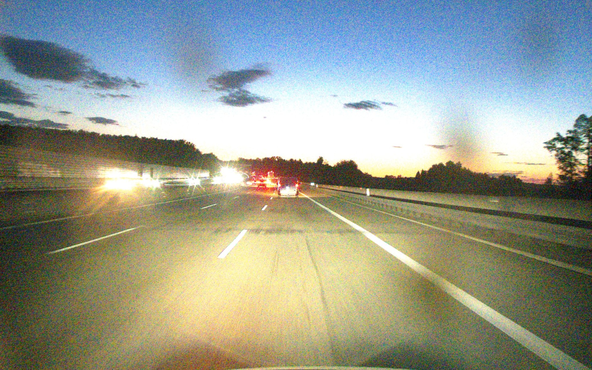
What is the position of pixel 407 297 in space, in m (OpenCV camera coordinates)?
(1.48, 1.53, 6.92)

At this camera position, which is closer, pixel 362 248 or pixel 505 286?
pixel 505 286

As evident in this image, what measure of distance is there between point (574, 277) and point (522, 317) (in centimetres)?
345

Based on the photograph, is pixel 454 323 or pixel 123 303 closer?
pixel 454 323

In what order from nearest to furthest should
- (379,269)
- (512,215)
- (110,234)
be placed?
1. (379,269)
2. (110,234)
3. (512,215)

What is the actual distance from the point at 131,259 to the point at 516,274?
7.26m

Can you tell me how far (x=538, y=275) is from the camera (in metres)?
8.84

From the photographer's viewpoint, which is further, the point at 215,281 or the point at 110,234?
the point at 110,234

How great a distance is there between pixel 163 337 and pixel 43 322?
143cm

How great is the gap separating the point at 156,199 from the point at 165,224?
20170 mm

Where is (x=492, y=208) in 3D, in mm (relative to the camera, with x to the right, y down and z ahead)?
(6716, 877, 17405)

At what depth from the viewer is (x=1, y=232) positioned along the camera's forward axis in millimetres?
14300

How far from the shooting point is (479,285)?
7816mm

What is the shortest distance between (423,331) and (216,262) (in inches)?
206

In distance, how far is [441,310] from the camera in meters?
6.26

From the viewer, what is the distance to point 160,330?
5185 millimetres

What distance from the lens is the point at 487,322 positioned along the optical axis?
565 cm

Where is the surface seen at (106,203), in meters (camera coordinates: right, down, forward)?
(-10.44, 1.11, 26.68)

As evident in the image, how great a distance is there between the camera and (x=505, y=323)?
5.71m

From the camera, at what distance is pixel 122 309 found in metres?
6.01

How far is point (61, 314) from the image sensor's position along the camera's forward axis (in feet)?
18.8

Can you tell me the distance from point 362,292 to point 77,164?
7062 cm

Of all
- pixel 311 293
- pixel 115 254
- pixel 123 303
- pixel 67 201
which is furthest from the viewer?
pixel 67 201
